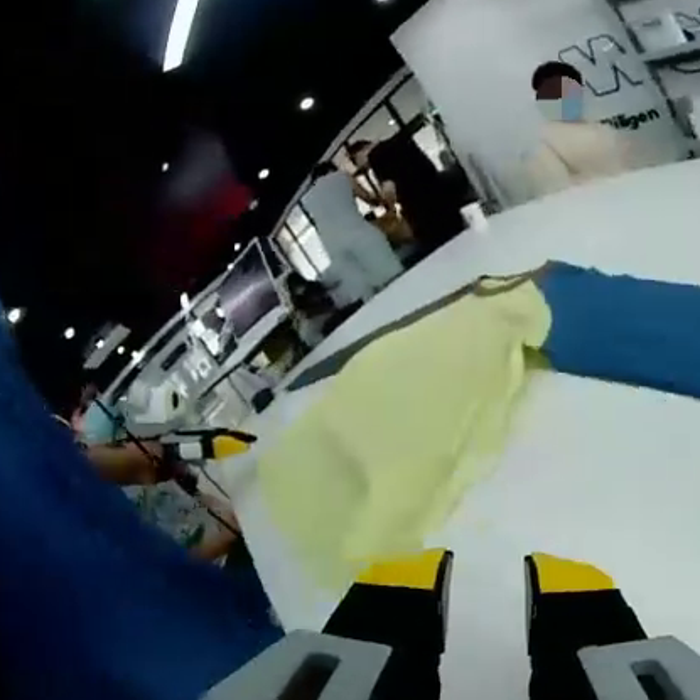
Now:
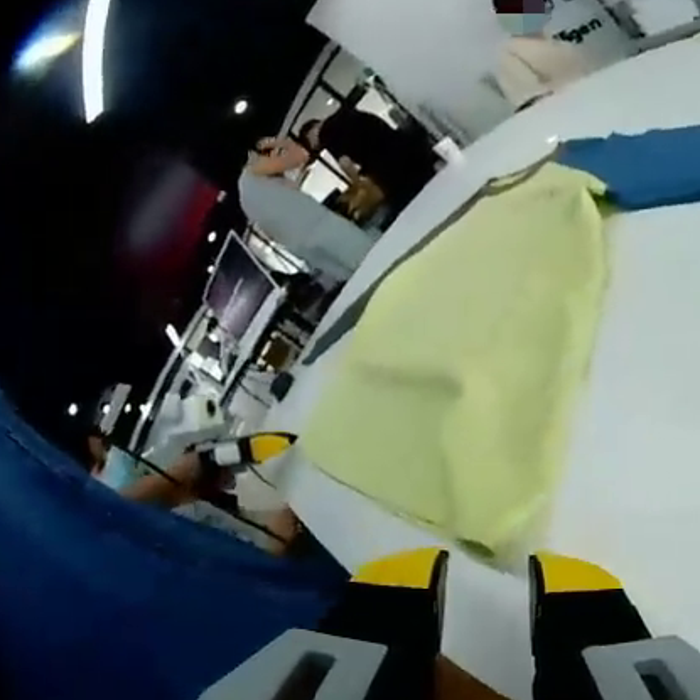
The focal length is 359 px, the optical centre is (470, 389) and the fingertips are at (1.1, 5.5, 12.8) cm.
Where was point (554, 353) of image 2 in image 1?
[429, 492]
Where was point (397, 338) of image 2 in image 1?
[352, 408]
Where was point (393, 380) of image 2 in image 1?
[335, 449]
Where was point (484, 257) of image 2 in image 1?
[436, 366]
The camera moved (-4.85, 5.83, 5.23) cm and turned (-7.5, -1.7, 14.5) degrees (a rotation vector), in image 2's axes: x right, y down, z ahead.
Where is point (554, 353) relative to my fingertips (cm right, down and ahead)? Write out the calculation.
Same point in image 1: (429, 492)
Lens distortion: small
Corrected for the turn = (429, 492) rotated by (7.5, 1.7, -14.5) degrees = (461, 448)
Parallax in y = 448 − 353 = 95 px
Pixels from centre = 448 − 389 = 59 px
Depth = (focal length × move down − pixels from centre × move ahead) / parallax = (359 × 5.83 − 59 × 5.23) / 95 = (2092.97 − 308.57) / 95 = 1784.4 / 95 = 18.8 cm
Right of the camera ≈ 4.5 cm
Down from the camera ≈ -2.0 cm
From the fingertips = (right, down, depth) − fingertips = (4.5, -2.0, 18.8) − (1.1, 5.5, 12.8) = (3.4, -7.5, 6.0) cm
Is that point where the fingertips would close? no
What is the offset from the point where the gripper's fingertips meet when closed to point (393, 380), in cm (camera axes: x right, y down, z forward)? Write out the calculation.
Same point in image 1: (335, 449)
Lens distortion: too large to triangulate
Depth by eye ≈ 30.4 cm
Right of the camera = (x − centre x) × depth / focal length = (393 − 470) × 30.4 / 359 = -6.5 cm
Down from the camera = (y − centre y) × depth / focal length = (380 − 389) × 30.4 / 359 = -0.8 cm
From the fingertips = (right, down, depth) − fingertips = (-6.5, -0.8, 30.4) − (1.1, 5.5, 12.8) = (-7.6, -6.3, 17.6) cm
Is that point where the fingertips would close? no
